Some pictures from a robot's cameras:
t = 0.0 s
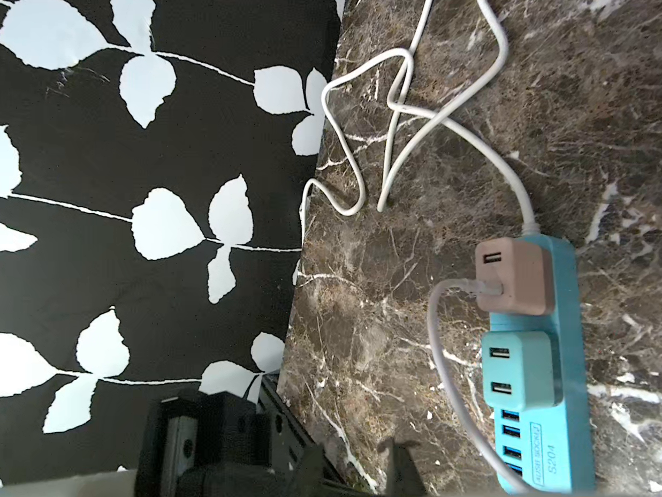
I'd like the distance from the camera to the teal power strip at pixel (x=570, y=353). 21.8 centimetres.
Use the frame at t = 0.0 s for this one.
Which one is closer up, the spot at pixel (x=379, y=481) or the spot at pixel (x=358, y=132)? The spot at pixel (x=379, y=481).
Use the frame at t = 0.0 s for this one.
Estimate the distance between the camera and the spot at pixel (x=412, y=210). 38.2 centimetres.
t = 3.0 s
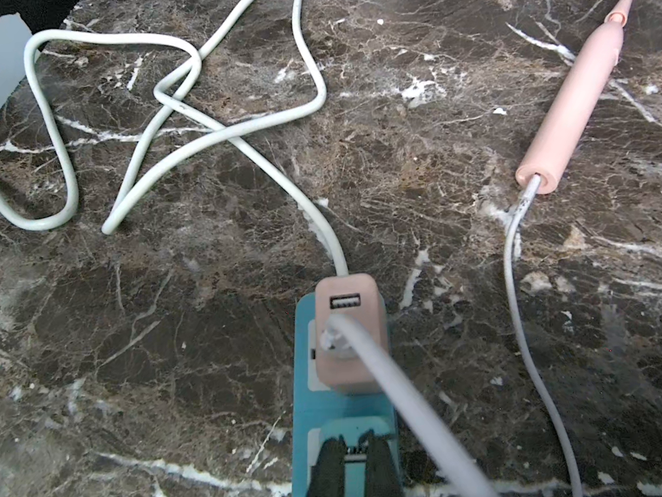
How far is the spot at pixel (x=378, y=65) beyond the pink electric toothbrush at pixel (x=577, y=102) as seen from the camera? 7.3 centimetres.
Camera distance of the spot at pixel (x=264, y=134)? 29.0 centimetres.
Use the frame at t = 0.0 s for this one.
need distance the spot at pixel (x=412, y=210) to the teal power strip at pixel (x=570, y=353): 20.2 centimetres.
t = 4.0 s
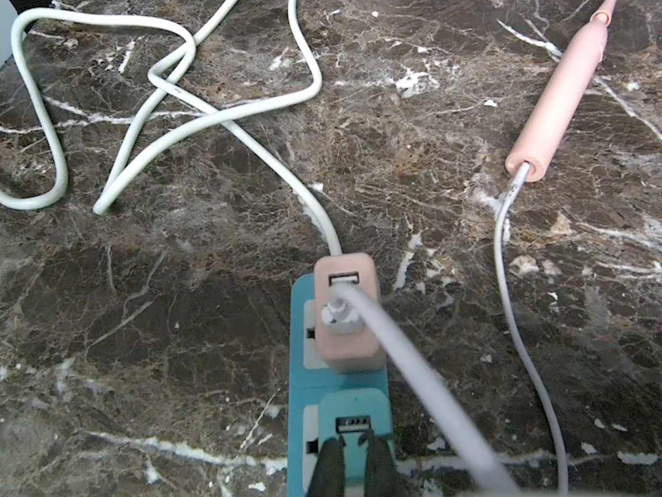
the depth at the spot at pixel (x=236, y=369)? 21.7 centimetres.
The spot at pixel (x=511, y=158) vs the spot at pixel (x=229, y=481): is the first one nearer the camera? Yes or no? No.
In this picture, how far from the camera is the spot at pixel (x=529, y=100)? 26.0 centimetres.
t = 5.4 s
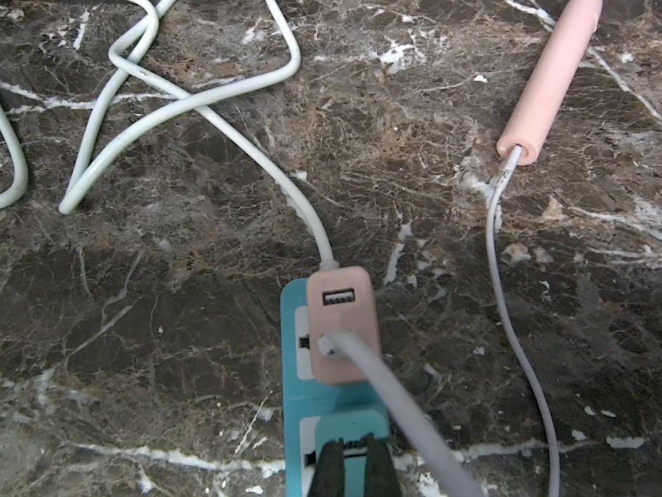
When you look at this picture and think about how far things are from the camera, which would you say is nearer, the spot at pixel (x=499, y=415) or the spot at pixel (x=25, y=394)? The spot at pixel (x=499, y=415).
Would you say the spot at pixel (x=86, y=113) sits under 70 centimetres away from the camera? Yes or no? Yes.
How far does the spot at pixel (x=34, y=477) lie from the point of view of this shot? 20.9 centimetres.
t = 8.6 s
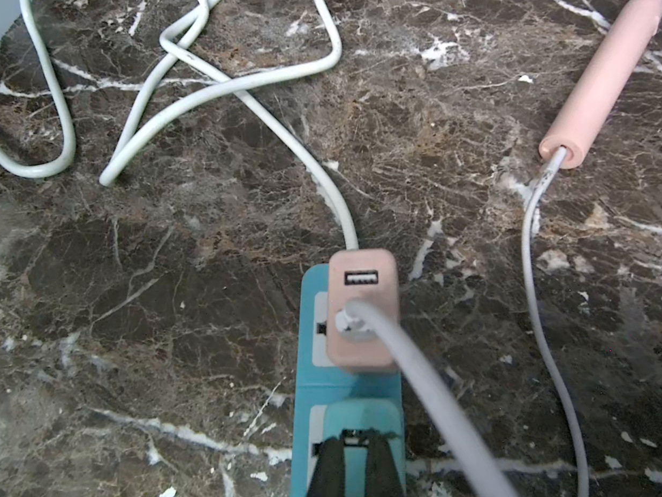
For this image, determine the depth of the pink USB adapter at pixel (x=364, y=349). 12.2 centimetres.
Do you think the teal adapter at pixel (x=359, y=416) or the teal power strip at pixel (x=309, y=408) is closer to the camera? The teal adapter.
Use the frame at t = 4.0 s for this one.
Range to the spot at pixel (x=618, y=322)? 19.2 centimetres.
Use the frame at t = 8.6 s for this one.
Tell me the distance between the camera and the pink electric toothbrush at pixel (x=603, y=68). 20.7 centimetres.
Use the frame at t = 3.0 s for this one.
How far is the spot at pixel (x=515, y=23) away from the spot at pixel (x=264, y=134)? 22.1 centimetres.
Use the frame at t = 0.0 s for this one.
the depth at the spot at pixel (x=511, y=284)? 19.7 centimetres.
